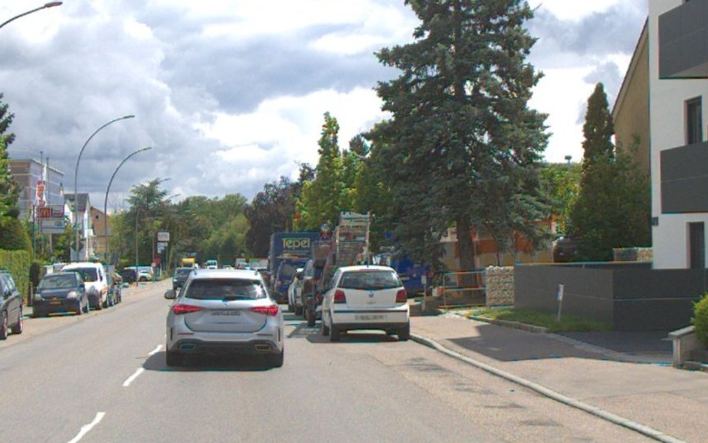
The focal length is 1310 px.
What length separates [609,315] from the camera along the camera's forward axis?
2666 centimetres

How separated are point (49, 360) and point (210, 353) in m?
3.88

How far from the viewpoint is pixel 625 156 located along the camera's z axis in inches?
1704

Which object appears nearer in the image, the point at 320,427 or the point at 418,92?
the point at 320,427

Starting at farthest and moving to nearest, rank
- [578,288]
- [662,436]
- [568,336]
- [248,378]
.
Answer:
[578,288] > [568,336] > [248,378] > [662,436]

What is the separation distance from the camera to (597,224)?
43.6 m

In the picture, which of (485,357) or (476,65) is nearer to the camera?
(485,357)

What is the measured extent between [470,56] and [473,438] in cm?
3071

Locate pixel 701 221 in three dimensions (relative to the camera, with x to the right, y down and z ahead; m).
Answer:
(8.12, 0.02, 31.59)

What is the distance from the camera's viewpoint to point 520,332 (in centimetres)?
2678

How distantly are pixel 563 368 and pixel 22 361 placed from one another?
9176 mm

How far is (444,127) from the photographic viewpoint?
135 feet

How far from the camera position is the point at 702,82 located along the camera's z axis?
31.4 meters

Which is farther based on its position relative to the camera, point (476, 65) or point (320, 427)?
point (476, 65)

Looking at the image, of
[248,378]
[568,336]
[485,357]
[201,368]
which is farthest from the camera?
[568,336]

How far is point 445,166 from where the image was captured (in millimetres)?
41722

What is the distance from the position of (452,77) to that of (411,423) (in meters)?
28.8

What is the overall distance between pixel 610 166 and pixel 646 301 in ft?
64.0

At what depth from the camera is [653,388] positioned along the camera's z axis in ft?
51.2

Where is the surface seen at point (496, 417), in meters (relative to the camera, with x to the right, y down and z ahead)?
(1.47, 1.93, 13.71)

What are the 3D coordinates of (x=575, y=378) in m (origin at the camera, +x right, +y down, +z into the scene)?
(2.91, 1.97, 17.58)

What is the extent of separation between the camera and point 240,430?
12629 millimetres

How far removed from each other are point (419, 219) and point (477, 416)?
2785 cm
